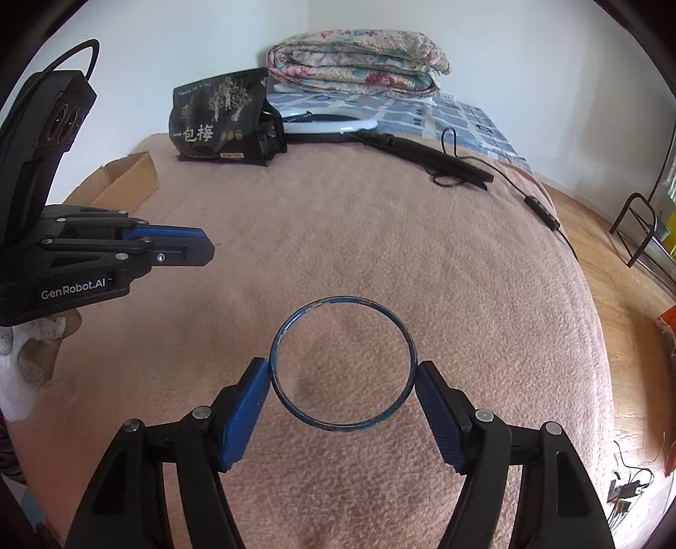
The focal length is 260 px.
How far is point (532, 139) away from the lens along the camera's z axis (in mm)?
1012

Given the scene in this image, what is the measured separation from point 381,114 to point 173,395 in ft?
2.542

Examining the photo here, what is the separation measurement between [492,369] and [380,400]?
0.084 metres

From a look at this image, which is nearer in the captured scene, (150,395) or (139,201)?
(150,395)

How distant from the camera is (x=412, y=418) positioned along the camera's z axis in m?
0.136

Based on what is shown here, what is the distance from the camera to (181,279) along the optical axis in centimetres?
19.8

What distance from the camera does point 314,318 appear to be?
17.8 cm

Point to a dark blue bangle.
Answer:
[343, 364]

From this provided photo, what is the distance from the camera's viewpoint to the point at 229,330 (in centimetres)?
17.1

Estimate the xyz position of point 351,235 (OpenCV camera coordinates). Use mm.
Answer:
(11, -53, 233)

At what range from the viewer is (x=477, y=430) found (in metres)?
0.062

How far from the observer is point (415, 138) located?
408 millimetres

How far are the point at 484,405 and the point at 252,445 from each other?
14.6 cm

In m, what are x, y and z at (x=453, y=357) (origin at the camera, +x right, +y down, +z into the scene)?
(0.077, 0.044, 0.160)

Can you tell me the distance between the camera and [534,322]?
0.580ft

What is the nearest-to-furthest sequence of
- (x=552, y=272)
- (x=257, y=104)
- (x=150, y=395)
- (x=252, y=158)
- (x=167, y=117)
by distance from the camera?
(x=150, y=395) → (x=552, y=272) → (x=257, y=104) → (x=252, y=158) → (x=167, y=117)

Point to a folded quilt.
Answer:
[359,63]

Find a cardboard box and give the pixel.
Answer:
[123, 182]

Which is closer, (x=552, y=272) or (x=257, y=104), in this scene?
(x=552, y=272)

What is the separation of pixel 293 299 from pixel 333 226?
90mm
